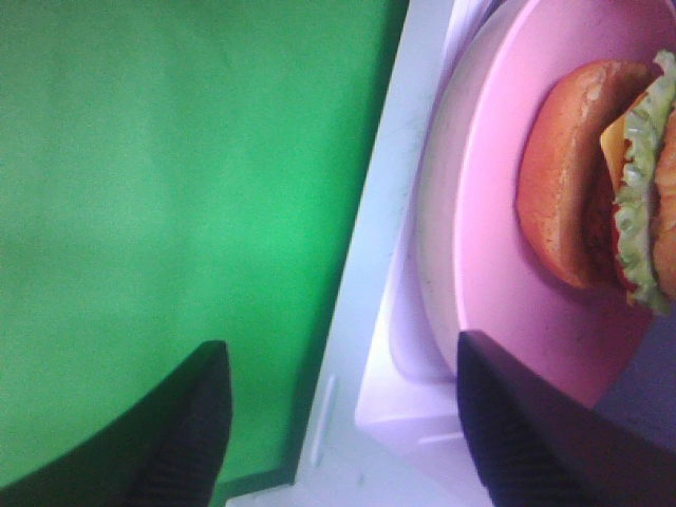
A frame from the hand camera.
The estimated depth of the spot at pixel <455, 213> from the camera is 184 millimetres.
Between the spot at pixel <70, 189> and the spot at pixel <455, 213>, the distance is 127 millimetres.
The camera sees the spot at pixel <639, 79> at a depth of 229 millimetres.
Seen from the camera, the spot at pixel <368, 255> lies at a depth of 219 millimetres.
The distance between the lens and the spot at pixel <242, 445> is 236 millimetres.
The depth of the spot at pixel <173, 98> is 186 millimetres.
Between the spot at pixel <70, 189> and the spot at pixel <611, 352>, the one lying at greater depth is the spot at pixel <611, 352>.
